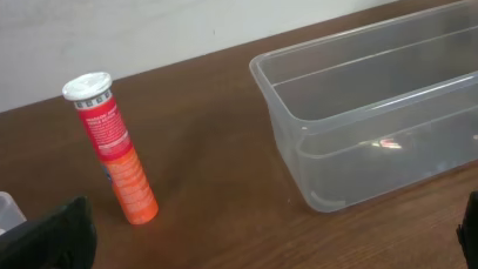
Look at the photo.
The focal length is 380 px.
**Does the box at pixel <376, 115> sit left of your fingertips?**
No.

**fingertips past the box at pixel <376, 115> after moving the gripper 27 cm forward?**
Yes.

